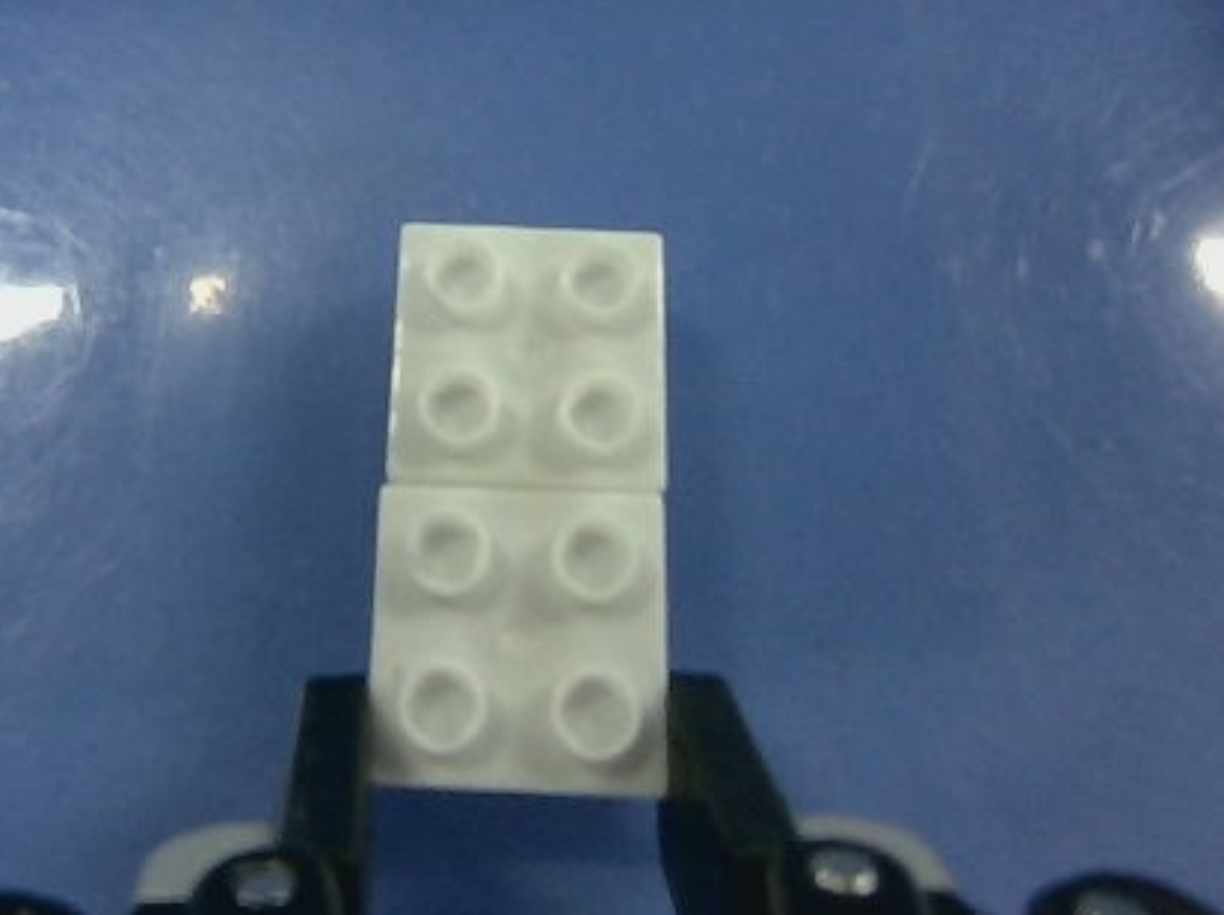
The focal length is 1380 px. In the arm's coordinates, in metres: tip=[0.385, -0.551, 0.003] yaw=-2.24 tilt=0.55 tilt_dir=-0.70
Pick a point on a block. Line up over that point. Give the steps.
Block: at (529, 327)
Where the gripper would land: (513, 762)
Offset right in the image ≈ 0.003 m
Offset up in the image ≈ 0.047 m
Image right, in the arm's axes = (cos(yaw), sin(yaw)) = (cos(-2.24), sin(-2.24)) = (-0.620, -0.784)
Image up, in the arm's axes = (-sin(yaw), cos(yaw)) = (0.784, -0.620)
Move = offset right × image right + offset up × image up = 0.003 × (-0.620, -0.784) + 0.047 × (0.784, -0.620) = (0.035, -0.031) m
New position = tip + move = (0.385, -0.551) + (0.035, -0.031) = (0.420, -0.582) m
Distance to move = √(0.035² + (-0.031)²) = 0.047 m
Already lined up (within 0.02 m)? 0.047 ≥ 0.02, so no
